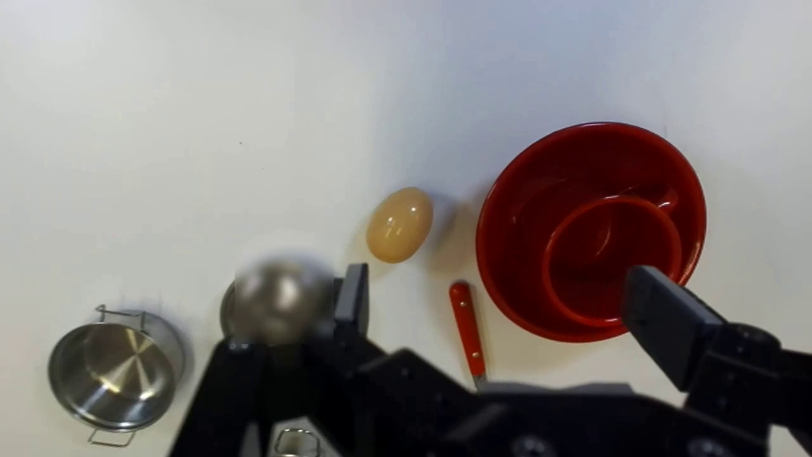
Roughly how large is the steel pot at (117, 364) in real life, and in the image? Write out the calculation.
Real size ≈ 10.1 cm
Edges: (82, 326), (158, 418)
Size in the image = √((158 − 82)² + (418 − 326)²) = 119 px
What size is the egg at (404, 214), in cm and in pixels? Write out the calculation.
Real size ≈ 6.1 cm
Edges: (382, 260), (418, 188)
Size in the image = √((418 − 382)² + (260 − 188)²) = 80 px
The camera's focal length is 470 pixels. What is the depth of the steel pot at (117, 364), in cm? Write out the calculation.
Depth = focal length × real size / size in the image = 470 × 10.1 / 119 = 39.9 cm
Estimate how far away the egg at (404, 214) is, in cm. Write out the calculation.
Depth = focal length × real size / size in the image = 470 × 6.1 / 80 = 35.8 cm
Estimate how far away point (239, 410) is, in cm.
8.8
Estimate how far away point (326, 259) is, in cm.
39.4
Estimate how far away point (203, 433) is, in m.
0.083
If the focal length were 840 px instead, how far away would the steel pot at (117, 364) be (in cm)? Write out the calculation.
Depth = focal length × real size / size in the image = 840 × 10.1 / 119 = 71.3 cm
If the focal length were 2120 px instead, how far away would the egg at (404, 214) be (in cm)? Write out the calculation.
Depth = focal length × real size / size in the image = 2120 × 6.1 / 80 = 161.7 cm
